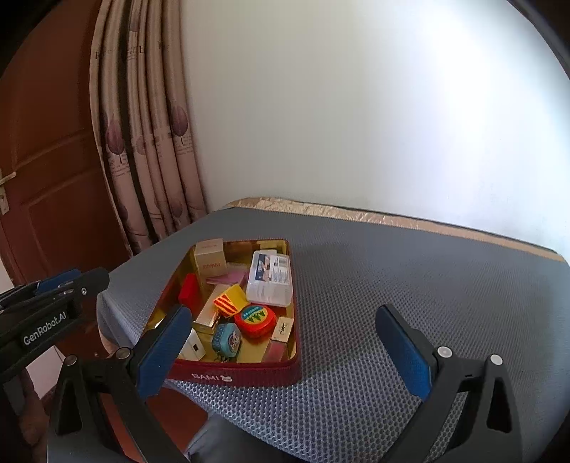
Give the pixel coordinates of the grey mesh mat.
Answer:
[409,278]

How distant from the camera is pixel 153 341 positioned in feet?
0.23

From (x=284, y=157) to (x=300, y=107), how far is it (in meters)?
0.17

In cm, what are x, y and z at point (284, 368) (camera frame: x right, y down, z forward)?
(-0.2, 10.7, 16.7)

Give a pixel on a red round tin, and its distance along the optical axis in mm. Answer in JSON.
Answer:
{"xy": [257, 320], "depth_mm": 256}

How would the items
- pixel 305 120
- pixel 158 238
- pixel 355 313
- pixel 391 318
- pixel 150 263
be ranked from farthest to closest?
1. pixel 158 238
2. pixel 305 120
3. pixel 150 263
4. pixel 355 313
5. pixel 391 318

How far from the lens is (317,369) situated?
0.675ft

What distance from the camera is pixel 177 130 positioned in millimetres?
767

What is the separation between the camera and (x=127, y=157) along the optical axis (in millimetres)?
643

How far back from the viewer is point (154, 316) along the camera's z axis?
0.22 meters

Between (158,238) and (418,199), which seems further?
(158,238)

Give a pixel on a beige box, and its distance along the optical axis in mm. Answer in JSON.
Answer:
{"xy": [210, 259], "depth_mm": 319}

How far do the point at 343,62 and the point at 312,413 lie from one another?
753mm

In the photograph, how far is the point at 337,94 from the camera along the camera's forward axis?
1.708ft

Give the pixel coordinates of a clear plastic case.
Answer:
[270,276]

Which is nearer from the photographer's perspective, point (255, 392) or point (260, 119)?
point (255, 392)

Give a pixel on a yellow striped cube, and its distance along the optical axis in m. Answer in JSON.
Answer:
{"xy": [229, 299], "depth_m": 0.268}

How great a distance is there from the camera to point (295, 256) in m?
0.42

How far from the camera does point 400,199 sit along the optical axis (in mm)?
568

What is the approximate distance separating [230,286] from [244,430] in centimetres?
20.4

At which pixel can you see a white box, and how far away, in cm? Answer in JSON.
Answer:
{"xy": [194, 347], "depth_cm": 20.4}

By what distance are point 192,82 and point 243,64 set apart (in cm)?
28.4

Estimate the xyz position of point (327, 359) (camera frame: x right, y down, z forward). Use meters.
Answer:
(0.045, 0.129, 0.217)
